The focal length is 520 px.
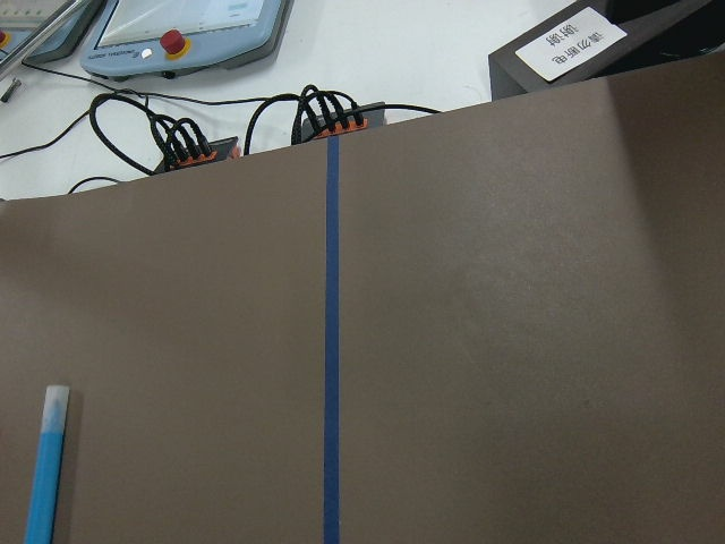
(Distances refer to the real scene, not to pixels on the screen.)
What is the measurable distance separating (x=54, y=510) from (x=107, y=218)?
24.3cm

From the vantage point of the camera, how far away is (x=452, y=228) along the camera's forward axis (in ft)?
1.233

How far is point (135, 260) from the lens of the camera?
44.5 cm

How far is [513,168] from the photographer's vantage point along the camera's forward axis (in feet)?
1.255

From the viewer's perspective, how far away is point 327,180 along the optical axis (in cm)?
42.4

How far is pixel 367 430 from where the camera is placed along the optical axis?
0.332m

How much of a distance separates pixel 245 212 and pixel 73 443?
0.217m

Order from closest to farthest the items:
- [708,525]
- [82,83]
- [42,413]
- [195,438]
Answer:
[708,525] < [195,438] < [42,413] < [82,83]

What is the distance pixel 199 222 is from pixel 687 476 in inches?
15.05

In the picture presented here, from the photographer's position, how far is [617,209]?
34.8 cm

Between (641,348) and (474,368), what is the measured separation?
3.86 inches

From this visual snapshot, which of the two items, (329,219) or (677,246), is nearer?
(677,246)

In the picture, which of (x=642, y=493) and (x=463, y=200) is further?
(x=463, y=200)

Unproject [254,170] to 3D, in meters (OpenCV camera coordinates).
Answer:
(-0.093, -0.086, 0.450)

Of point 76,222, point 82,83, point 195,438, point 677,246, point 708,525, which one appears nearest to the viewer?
point 708,525

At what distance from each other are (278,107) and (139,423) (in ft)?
1.297

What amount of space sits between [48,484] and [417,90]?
0.494 m

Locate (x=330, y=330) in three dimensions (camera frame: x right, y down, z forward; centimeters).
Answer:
(-2.3, 4.2, 36.9)

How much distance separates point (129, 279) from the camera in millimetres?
437

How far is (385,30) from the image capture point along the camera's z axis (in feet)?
2.061

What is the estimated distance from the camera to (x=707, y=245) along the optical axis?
0.322 metres

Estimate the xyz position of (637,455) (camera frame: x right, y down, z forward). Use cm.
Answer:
(15.1, 10.1, 28.6)

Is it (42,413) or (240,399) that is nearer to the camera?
(240,399)
